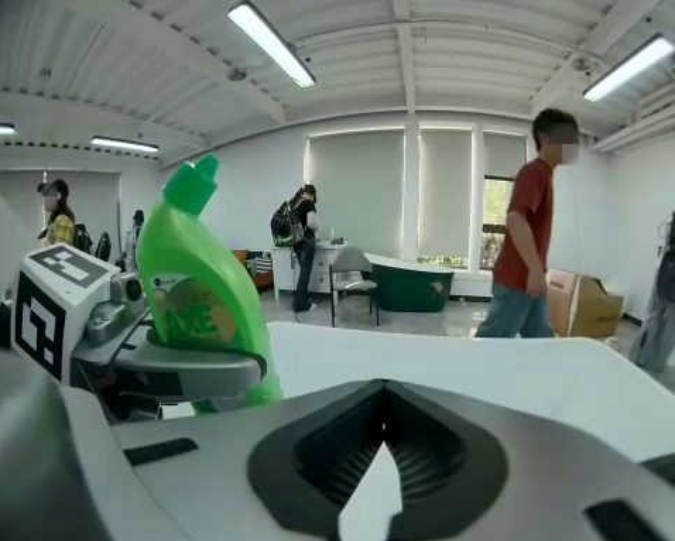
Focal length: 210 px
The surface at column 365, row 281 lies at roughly 2.17 metres from the camera.
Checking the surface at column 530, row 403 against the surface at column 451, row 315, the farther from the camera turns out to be the surface at column 451, row 315.
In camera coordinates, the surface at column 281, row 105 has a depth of 2.78 metres.
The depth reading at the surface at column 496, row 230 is 2.60 metres.
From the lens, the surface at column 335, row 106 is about 2.68 metres away.
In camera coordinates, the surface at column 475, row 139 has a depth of 2.35 metres.
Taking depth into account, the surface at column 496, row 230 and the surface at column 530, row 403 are 3.10 metres apart.
